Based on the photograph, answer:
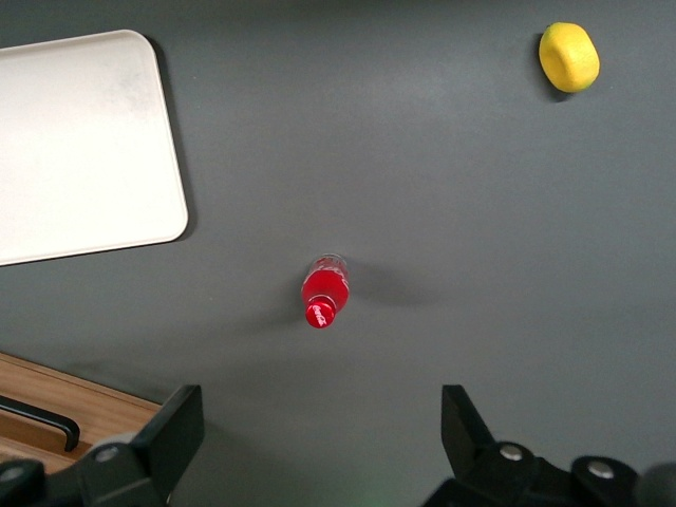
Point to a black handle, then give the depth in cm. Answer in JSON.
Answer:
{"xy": [42, 417], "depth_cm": 47.0}

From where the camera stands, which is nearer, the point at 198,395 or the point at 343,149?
the point at 198,395

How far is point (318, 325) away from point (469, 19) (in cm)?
42.1

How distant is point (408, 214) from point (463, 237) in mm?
82

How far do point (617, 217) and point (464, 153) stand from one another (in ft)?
0.755

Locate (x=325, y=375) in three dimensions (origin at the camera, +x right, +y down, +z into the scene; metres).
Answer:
(-0.025, 0.177, 0.594)

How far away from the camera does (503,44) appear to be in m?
0.509

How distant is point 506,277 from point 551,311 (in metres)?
0.085

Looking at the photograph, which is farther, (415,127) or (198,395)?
(415,127)

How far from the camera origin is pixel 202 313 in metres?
0.577

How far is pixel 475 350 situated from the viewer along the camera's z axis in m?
0.586

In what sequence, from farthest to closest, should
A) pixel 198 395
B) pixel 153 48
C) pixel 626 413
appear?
pixel 626 413 → pixel 153 48 → pixel 198 395

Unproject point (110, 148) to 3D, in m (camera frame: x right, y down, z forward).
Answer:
(-0.307, -0.140, 0.533)

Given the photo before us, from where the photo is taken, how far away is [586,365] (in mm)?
592

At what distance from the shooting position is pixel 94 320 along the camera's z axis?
0.582m

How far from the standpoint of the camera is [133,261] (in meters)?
0.563

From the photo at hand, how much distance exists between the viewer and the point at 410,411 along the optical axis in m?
0.604

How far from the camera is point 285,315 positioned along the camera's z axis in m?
0.577
